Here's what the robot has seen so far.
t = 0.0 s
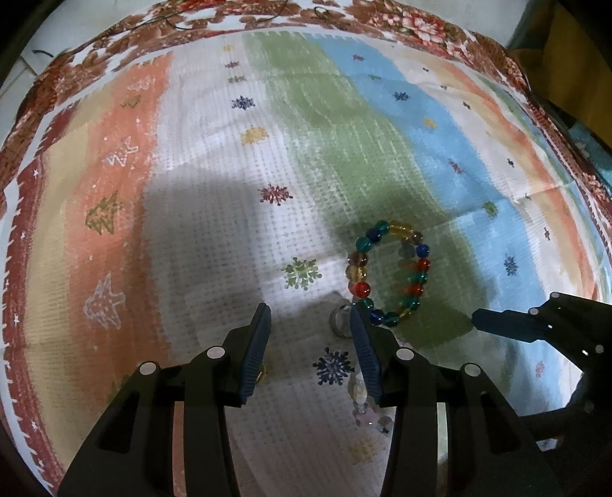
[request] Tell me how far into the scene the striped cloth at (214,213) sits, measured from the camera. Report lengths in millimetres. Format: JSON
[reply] {"value_mm": 140}
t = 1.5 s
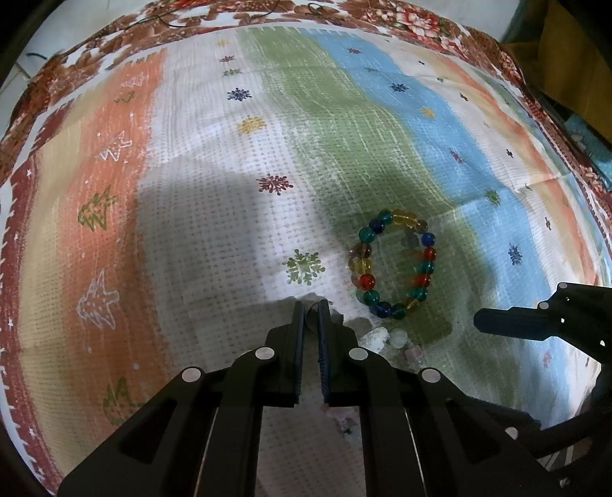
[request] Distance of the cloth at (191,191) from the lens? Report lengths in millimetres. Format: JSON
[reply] {"value_mm": 133}
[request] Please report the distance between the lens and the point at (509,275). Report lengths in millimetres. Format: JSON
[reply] {"value_mm": 151}
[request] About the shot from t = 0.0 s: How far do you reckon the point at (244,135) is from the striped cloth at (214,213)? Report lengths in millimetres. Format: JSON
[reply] {"value_mm": 77}
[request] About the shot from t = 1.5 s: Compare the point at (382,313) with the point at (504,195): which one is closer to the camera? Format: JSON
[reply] {"value": "point at (382,313)"}
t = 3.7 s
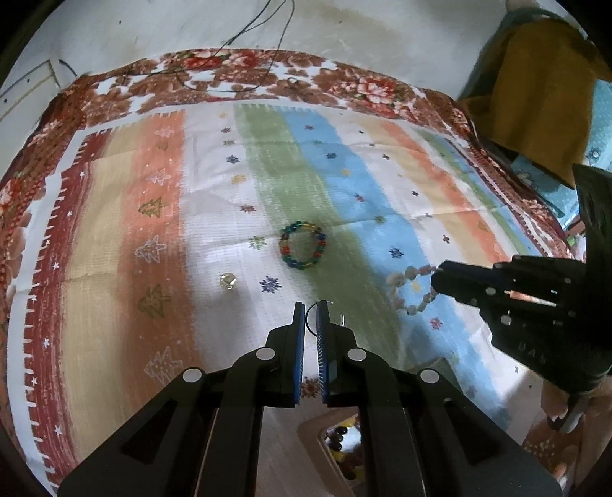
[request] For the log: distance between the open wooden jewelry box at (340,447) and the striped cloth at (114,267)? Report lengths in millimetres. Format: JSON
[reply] {"value_mm": 313}
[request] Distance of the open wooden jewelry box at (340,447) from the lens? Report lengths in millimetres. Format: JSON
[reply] {"value_mm": 169}
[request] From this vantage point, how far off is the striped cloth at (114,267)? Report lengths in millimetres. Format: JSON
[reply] {"value_mm": 205}
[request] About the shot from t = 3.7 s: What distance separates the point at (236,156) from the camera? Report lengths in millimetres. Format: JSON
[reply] {"value_mm": 364}
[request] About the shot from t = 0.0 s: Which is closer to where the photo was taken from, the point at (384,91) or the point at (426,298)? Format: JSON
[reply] {"value": "point at (426,298)"}
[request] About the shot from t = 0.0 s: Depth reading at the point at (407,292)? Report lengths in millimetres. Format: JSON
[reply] {"value_mm": 141}
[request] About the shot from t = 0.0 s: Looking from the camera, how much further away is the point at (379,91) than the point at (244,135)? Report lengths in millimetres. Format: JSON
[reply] {"value_mm": 59}
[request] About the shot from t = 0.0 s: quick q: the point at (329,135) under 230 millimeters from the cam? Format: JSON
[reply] {"value": true}
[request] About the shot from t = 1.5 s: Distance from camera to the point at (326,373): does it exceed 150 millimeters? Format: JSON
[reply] {"value": false}
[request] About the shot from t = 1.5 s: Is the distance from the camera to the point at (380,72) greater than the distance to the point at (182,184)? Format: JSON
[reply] {"value": true}
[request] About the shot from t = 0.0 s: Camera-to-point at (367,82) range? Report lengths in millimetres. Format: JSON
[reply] {"value_mm": 233}
